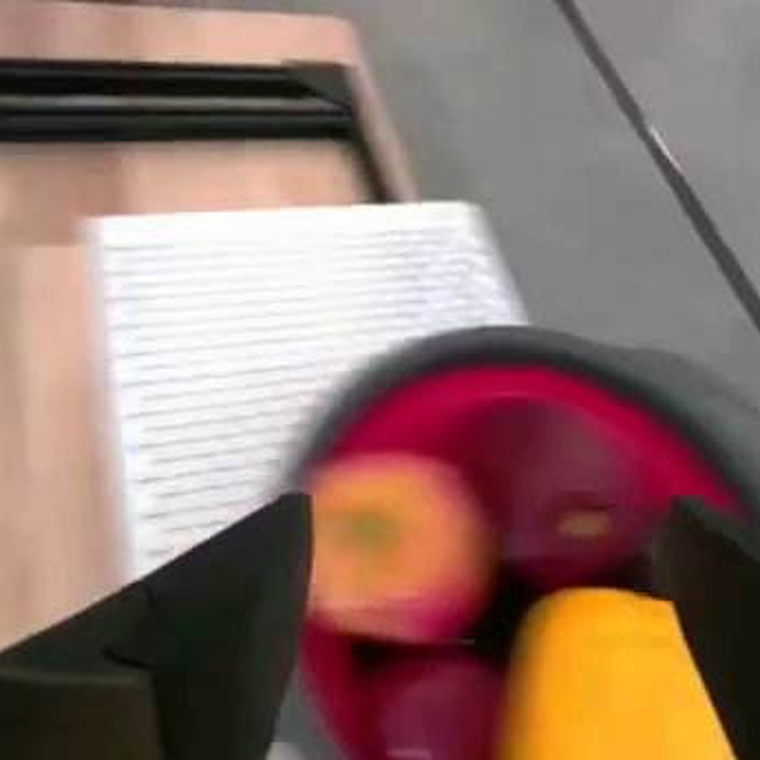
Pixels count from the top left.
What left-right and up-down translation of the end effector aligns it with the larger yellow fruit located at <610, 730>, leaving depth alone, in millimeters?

35 millimeters to the right / 78 millimeters down

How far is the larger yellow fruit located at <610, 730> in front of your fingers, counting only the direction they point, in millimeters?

Roughly 38 millimeters

